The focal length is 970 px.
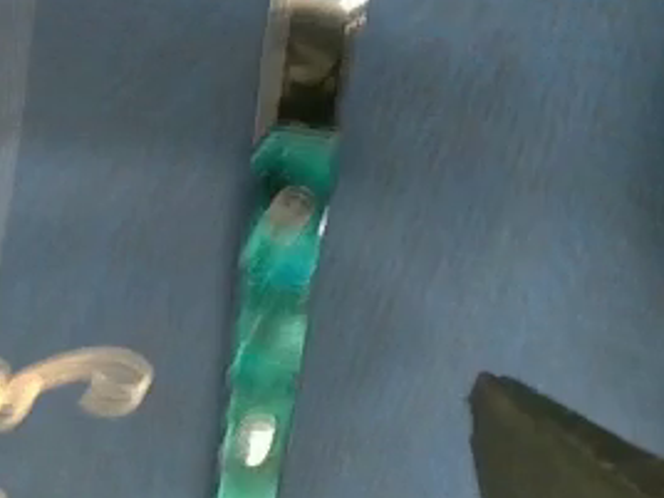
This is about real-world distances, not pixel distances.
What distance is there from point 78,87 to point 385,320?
2.62 inches

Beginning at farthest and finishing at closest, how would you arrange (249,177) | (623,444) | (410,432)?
(410,432) → (249,177) → (623,444)

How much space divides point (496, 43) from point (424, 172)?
0.023 meters

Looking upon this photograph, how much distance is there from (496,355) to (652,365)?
0.027m

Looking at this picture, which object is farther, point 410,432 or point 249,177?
point 410,432

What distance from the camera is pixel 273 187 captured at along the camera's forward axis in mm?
160

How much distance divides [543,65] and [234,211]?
2.13 inches

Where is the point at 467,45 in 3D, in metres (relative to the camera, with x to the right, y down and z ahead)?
(0.020, -0.031, 0.151)

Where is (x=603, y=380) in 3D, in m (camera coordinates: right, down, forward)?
(0.048, 0.024, 0.180)

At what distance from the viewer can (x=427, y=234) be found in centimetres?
16.6

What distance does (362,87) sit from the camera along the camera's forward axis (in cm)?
15.4

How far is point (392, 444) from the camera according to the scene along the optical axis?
18.7cm

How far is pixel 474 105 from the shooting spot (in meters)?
0.156

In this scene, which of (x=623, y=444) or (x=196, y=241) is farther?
(x=196, y=241)

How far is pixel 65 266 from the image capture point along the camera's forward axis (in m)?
0.169

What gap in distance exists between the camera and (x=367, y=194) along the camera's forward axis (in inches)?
6.40

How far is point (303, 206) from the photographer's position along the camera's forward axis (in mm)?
161

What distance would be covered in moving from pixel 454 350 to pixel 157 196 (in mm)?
60

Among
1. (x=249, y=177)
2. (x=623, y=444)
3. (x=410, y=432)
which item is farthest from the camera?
(x=410, y=432)

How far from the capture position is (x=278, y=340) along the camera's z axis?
0.171 metres

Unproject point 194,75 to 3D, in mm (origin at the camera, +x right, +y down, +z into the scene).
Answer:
(-22, -27, 153)

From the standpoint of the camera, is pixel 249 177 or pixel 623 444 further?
pixel 249 177
